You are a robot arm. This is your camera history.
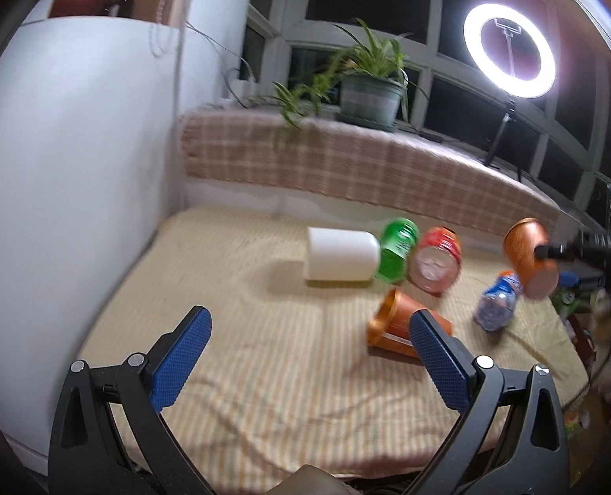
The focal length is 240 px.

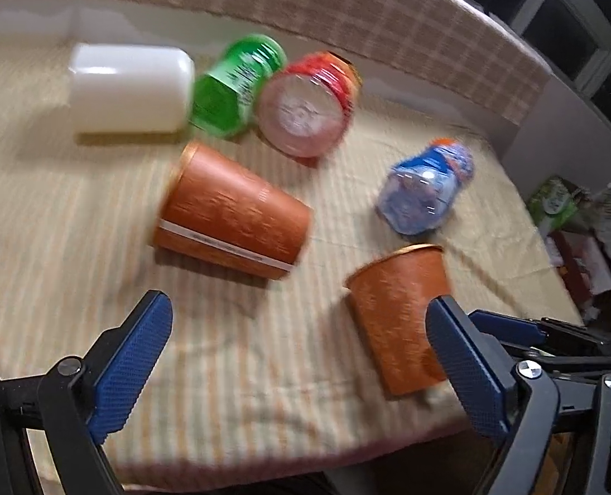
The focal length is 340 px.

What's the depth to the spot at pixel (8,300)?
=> Around 14.7 cm.
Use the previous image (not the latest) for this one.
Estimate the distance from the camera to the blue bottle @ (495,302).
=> Around 26.3 cm.
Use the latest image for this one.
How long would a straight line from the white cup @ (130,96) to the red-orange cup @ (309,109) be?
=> Around 14.9 cm.
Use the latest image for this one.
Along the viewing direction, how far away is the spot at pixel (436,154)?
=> Around 31.0 cm.
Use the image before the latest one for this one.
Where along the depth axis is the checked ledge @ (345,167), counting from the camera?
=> Around 41.5 cm.
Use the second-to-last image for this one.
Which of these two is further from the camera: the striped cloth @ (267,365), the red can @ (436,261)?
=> The red can.
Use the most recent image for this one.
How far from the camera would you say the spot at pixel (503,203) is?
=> Around 45.5 cm.
